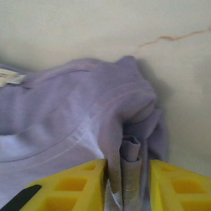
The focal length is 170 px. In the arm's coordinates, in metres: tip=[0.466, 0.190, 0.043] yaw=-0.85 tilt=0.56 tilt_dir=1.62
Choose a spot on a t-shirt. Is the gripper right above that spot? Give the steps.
T-shirt: pixel (52, 119)
Where the gripper would land: (128, 167)
Offset right in the picture ≈ -0.059 m
Offset up in the picture ≈ 0.020 m
Picture right, in the arm's axes = (cos(yaw), sin(yaw)) = (cos(-0.85), sin(-0.85)) = (0.660, -0.751)
Picture up, in the arm's axes = (-sin(yaw), cos(yaw)) = (0.751, 0.660)
Move = offset right · picture right + offset up · picture up = -0.059 · (0.660, -0.751) + 0.020 · (0.751, 0.660) = (-0.024, 0.058) m
Target = tip + move = (0.466, 0.190) + (-0.024, 0.058) = (0.442, 0.248) m
Distance to move = √((-0.024)² + 0.058²) = 0.063 m
Lined up (within 0.02 m)? 0.063 ≥ 0.02, so no
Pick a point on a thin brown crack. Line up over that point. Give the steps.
Thin brown crack: pixel (167, 37)
Where the gripper would land: (128, 167)
Offset right in the picture ≈ 0.013 m
Offset up in the picture ≈ 0.071 m
Picture right, in the arm's axes = (cos(yaw), sin(yaw)) = (cos(-0.85), sin(-0.85)) = (0.660, -0.751)
Picture up, in the arm's axes = (-sin(yaw), cos(yaw)) = (0.751, 0.660)
Move = offset right · picture right + offset up · picture up = 0.013 · (0.660, -0.751) + 0.071 · (0.751, 0.660) = (0.062, 0.037) m
Target = tip + move = (0.466, 0.190) + (0.062, 0.037) = (0.528, 0.227) m
Distance to move = √(0.062² + 0.037²) = 0.072 m
Lined up already (within 0.02 m)? 0.072 ≥ 0.02, so no
